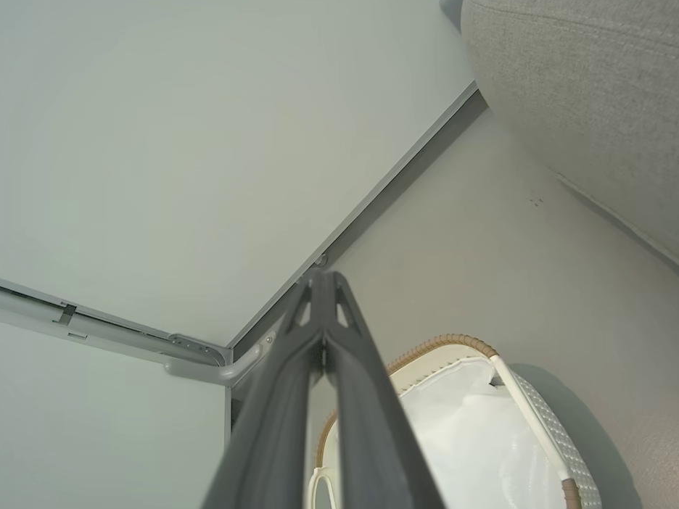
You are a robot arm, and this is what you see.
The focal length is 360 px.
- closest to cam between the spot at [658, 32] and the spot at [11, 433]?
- The spot at [658, 32].
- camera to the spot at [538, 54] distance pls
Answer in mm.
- About 272 millimeters.
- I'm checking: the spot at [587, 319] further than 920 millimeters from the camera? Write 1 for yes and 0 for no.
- 0
